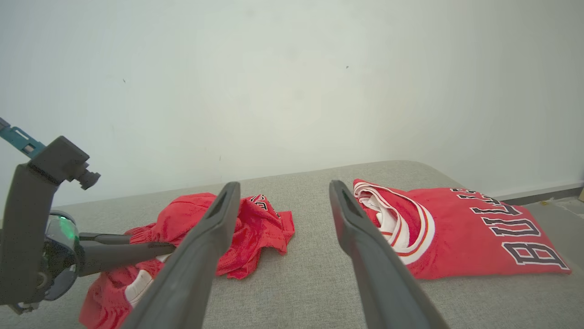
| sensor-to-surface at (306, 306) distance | 216 mm |
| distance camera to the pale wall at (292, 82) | 578 mm |
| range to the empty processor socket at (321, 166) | empty processor socket not found |
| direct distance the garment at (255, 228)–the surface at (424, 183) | 319 mm |
